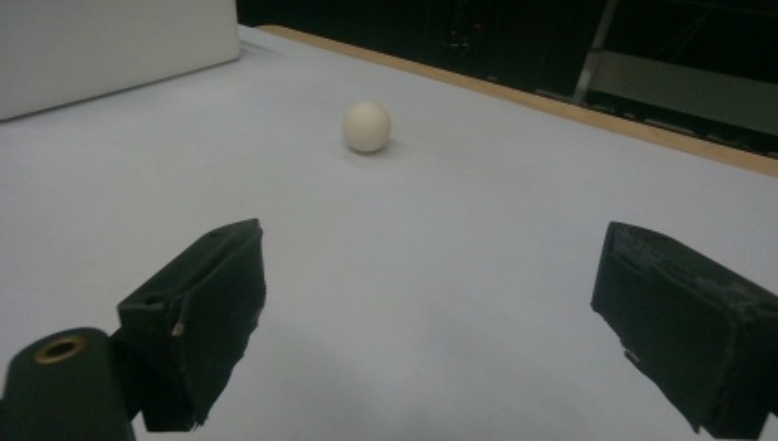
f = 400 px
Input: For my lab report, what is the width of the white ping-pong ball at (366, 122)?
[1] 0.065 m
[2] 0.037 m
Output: 2
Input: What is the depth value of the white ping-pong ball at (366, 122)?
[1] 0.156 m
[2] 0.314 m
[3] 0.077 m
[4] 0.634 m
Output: 2
